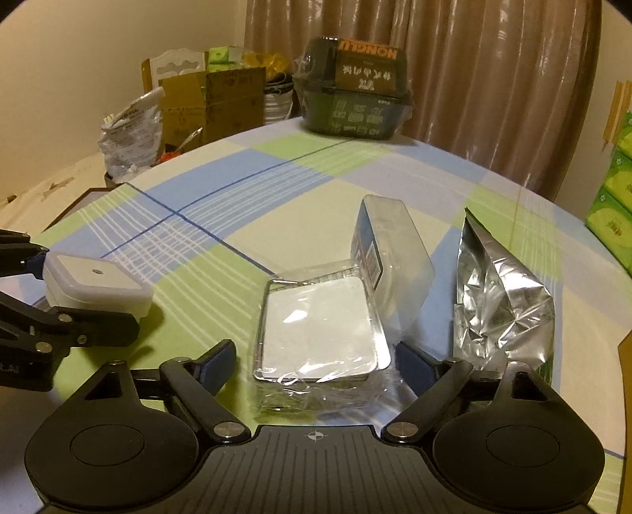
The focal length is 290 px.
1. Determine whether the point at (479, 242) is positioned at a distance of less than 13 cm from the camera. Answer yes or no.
no
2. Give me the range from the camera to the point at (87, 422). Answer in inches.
1.7 in
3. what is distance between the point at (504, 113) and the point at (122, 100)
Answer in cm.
180.1 cm
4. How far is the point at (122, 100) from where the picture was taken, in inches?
42.3 in
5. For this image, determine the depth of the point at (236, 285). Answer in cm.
20.0 cm
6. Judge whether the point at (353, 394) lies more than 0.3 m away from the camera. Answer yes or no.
no
